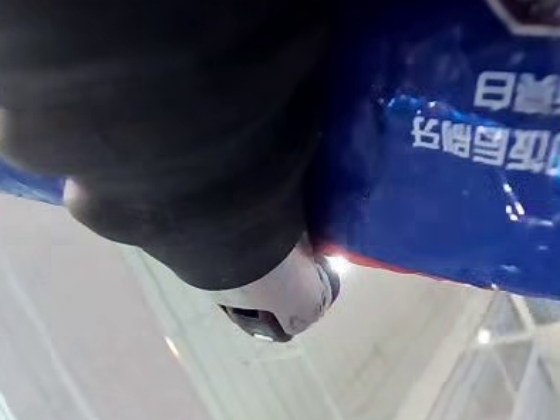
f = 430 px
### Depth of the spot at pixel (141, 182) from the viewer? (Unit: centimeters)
6.7 centimeters

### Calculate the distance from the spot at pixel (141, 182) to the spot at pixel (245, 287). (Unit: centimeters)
3.2 centimeters

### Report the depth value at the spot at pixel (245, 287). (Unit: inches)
3.5 inches

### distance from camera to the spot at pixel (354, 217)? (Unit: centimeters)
8.1 centimeters

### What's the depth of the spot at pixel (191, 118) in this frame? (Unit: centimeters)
6.3 centimeters

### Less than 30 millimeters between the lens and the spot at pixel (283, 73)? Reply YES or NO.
NO

